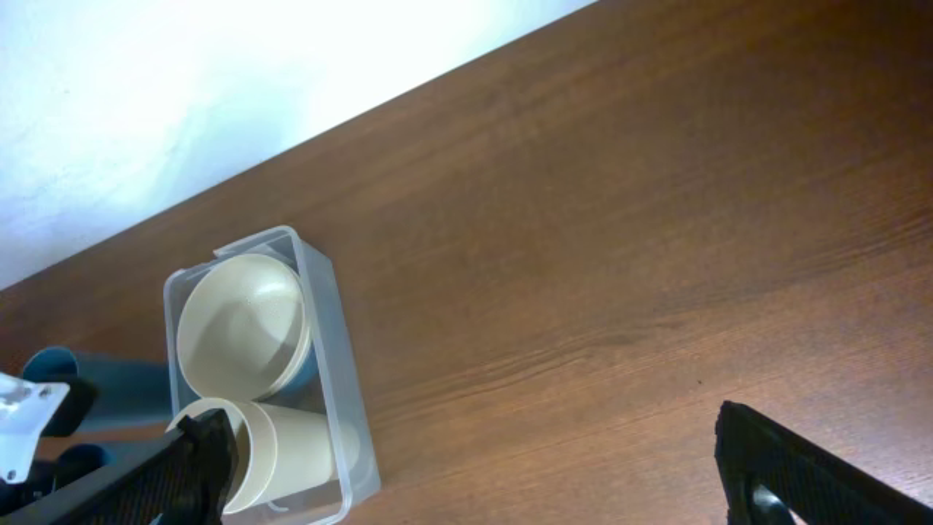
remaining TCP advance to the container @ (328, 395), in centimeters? Around 29.8 centimeters to go.
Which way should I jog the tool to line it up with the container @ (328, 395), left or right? Easy: left.
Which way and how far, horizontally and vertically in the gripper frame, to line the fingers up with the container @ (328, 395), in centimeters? Go 13.5 centimeters left and 24.6 centimeters down.
